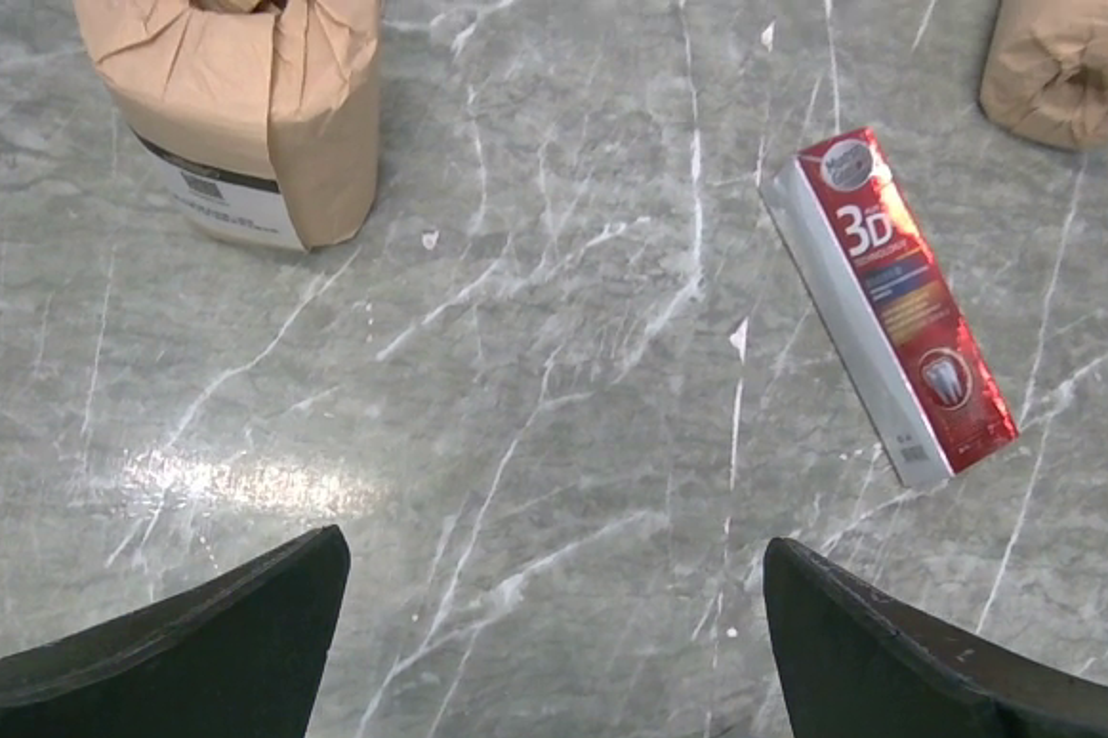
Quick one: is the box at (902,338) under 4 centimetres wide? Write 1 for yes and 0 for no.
0
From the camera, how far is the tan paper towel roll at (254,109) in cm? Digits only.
25.3
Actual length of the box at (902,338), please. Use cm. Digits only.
19.2
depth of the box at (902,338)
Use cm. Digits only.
40.5
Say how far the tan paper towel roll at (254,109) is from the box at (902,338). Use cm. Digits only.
32.9
